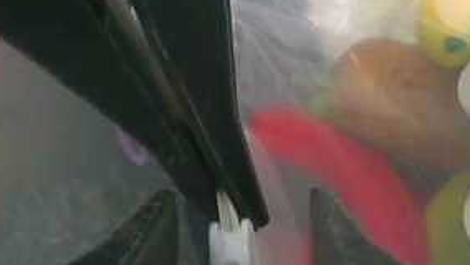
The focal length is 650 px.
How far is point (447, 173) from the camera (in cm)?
20.3
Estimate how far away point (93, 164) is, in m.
0.559
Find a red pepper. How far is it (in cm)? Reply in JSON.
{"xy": [298, 138], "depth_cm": 20.2}
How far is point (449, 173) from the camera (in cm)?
20.3
